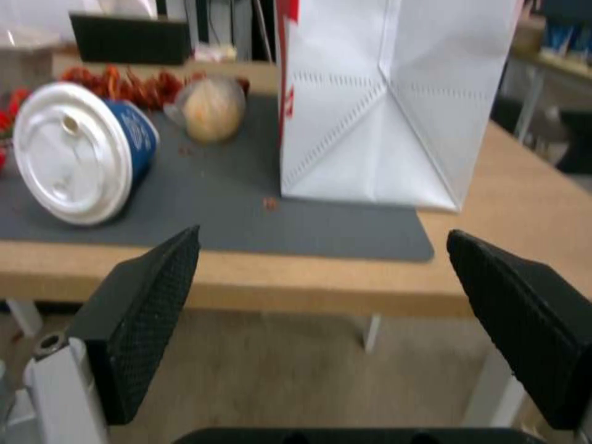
I want to know how far the spot at pixel x=570, y=203 is from the camera. No need to be exact. Answer: 0.37 m.
I want to know how far the spot at pixel x=542, y=29 is from the camera. No need to be exact. Answer: 1.28 m.
I want to know how far the spot at pixel x=520, y=295 is from the camera. No need to be exact. Answer: 0.08 m.
I want to know how far the spot at pixel x=176, y=288 is from the camera. No need to be exact. Answer: 0.10 m.
I want to know how far the spot at pixel x=100, y=150 is from the camera. No need to be exact. Answer: 0.25 m.
I want to know how far the spot at pixel x=226, y=370 is from the camera. No need to be exact. Answer: 1.08 m.
Need depth of the spot at pixel x=428, y=239 from the camera. No need to be exact. Answer: 0.30 m.
Give the 3D distance separating the spot at pixel x=226, y=370 and the spot at pixel x=570, y=203. No need to be exact. Answer: 1.02 m.
